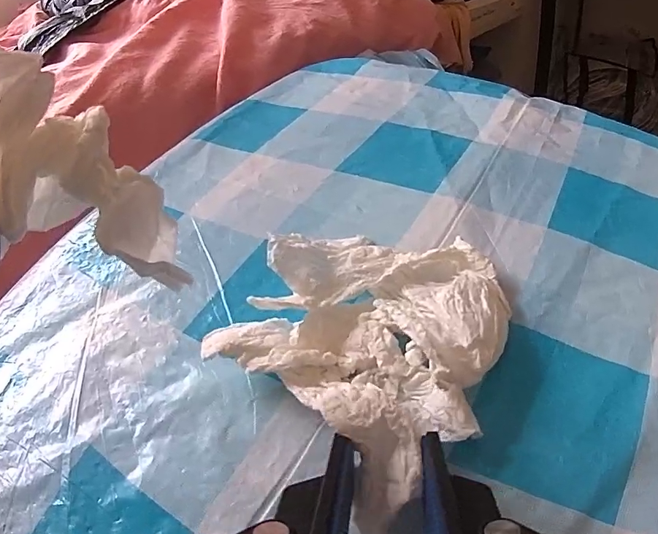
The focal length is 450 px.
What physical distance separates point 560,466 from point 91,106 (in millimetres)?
349

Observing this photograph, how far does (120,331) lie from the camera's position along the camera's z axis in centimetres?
17.5

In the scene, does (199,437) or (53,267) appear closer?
(199,437)

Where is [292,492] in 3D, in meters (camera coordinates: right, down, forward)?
(-0.009, 0.049, 0.091)

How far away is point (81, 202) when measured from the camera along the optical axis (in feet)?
0.324

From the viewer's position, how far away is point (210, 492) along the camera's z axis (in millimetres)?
121

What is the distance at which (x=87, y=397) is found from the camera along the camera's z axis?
15.4cm

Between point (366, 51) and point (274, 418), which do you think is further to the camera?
point (366, 51)

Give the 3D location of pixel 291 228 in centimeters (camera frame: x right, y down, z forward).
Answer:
(-1.7, -1.7, 20.3)

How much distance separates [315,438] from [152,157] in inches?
9.39

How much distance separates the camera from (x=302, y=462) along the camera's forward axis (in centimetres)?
12.5

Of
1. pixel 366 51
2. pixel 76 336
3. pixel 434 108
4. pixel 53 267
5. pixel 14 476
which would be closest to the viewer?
pixel 14 476

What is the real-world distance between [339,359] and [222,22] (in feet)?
1.205

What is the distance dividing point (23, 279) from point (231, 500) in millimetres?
191

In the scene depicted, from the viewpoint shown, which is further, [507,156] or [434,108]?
[434,108]

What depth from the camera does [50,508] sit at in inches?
4.78

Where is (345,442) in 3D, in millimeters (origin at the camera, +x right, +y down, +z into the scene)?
(4, 44, 107)

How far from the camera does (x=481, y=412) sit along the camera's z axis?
0.126 metres

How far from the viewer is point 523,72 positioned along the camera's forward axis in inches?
37.42

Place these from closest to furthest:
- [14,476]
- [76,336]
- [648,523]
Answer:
[648,523] < [14,476] < [76,336]

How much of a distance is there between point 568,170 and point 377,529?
0.196 m

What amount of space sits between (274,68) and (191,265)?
223mm

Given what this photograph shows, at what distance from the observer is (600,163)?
0.210 m
